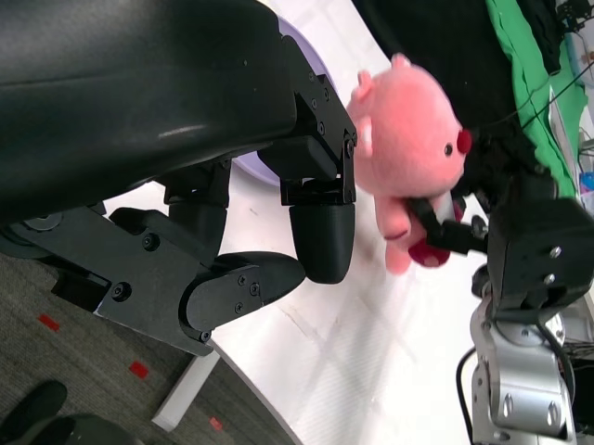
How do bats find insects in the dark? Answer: Many bats use echolocation, making high-pitched calls and listening for the echoes.
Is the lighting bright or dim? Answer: The scene is brightly lit, with the white surface looking very bright.
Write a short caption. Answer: Black robot grippers work around a pink stuffed toy above a white table.
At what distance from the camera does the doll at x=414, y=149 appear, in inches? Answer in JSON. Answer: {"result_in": 11}
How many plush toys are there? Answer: Just one
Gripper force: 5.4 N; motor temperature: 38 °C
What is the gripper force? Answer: 5.4 N
